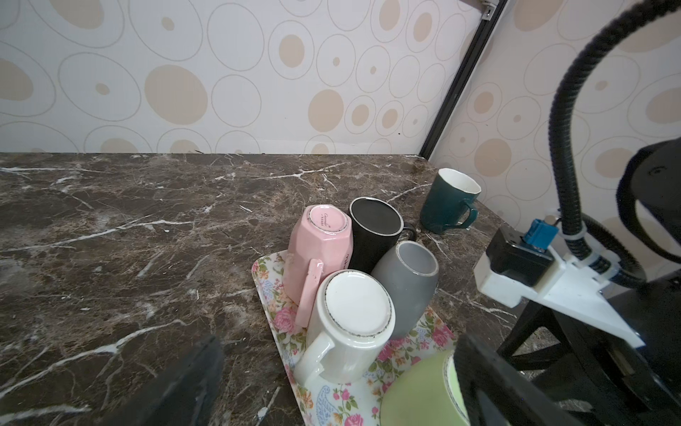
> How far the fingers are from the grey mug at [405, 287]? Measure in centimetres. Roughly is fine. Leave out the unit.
19
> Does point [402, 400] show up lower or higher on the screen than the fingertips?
lower
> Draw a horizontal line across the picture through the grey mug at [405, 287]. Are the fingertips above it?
no
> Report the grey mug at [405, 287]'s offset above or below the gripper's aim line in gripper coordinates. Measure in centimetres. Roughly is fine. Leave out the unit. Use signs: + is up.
-10
